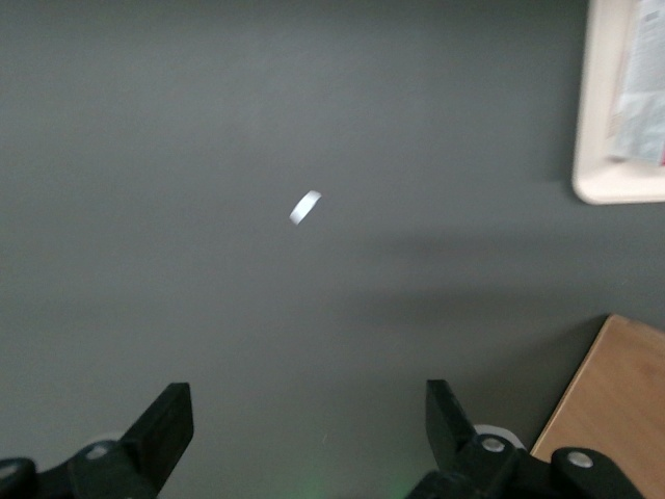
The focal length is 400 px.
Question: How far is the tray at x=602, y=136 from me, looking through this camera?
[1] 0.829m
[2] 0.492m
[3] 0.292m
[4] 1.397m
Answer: [2]

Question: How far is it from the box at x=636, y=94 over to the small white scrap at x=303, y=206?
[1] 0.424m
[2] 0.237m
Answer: [1]

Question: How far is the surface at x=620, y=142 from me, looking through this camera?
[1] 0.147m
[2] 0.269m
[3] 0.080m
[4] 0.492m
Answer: [4]

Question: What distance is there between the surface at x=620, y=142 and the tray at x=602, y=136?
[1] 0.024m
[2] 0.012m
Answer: [1]

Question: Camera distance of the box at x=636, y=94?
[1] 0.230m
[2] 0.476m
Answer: [2]

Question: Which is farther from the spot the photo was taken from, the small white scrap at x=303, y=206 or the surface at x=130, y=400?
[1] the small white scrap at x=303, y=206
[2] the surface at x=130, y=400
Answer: [2]

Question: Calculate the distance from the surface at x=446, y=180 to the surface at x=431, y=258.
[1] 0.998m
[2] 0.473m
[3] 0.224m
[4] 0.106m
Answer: [4]

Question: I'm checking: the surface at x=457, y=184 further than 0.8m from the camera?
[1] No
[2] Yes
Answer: [1]

